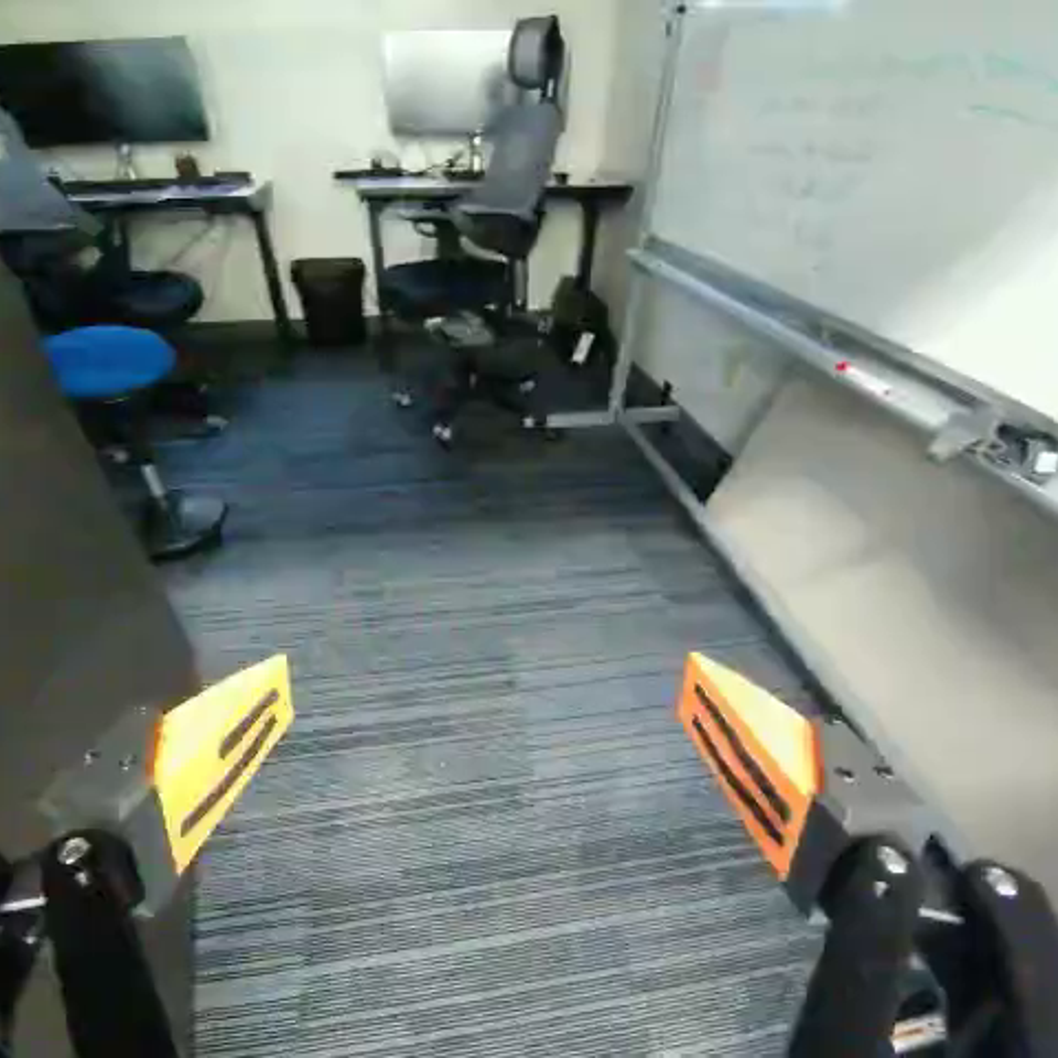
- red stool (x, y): Not in this picture.
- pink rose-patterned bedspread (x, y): Not in frame.
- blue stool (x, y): x=113, y=364
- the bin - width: 31.4 centimeters.
